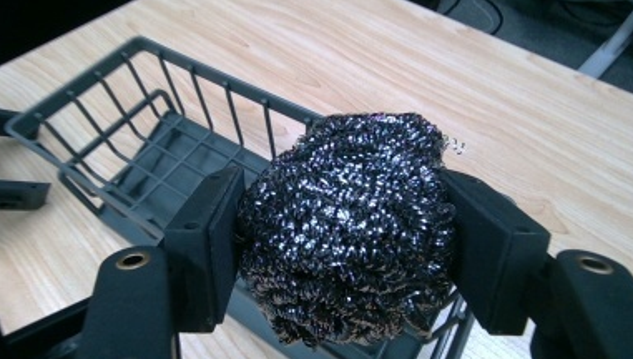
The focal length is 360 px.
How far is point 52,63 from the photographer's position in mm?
372

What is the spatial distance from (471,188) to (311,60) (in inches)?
12.02

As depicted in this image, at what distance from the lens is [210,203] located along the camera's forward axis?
0.264 ft

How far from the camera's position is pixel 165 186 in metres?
0.244

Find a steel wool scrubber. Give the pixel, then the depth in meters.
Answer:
(349, 225), 0.075 meters

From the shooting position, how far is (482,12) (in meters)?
1.453

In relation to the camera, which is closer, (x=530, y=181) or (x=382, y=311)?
(x=382, y=311)

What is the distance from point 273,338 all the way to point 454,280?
0.148 meters

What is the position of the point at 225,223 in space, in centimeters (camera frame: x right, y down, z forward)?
(-2.0, 1.0, 8.0)

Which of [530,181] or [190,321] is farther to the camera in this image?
[530,181]

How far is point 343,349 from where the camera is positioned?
195 mm

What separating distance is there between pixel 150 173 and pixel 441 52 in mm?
296

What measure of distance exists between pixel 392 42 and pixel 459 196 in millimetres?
331

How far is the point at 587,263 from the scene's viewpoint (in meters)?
0.067

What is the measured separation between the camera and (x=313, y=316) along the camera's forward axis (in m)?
0.078

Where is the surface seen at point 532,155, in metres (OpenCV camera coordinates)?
(0.173, -0.019, 0.291)

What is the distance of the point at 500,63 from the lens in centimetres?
35.4

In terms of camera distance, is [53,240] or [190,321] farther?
[53,240]
